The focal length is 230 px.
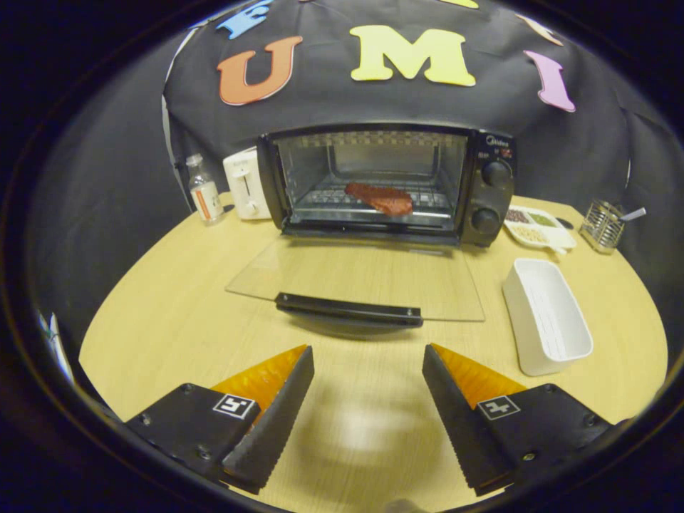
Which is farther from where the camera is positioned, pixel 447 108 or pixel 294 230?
pixel 447 108

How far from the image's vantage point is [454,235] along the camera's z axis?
0.295 meters

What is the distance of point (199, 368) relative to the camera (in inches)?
6.79

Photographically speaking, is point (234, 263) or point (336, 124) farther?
point (234, 263)

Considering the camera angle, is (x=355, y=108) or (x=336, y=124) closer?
(x=336, y=124)

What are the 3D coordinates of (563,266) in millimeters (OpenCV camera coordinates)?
(363, 17, 243)

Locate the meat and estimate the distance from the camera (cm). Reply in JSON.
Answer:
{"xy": [379, 199], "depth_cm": 32.6}

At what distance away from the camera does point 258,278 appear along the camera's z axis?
0.294m

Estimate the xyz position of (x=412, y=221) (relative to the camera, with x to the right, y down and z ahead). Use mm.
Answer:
(101, -60, 320)

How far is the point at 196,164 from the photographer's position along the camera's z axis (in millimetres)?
398

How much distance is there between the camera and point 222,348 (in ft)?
0.648

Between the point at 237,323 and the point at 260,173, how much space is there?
0.788 ft

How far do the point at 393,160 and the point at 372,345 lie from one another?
1.480ft

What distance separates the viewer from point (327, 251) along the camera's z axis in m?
0.340

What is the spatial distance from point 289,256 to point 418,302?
0.197 m

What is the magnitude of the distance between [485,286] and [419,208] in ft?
0.542

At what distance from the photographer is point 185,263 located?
34.6 centimetres

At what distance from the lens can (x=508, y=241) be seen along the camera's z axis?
12.51 inches
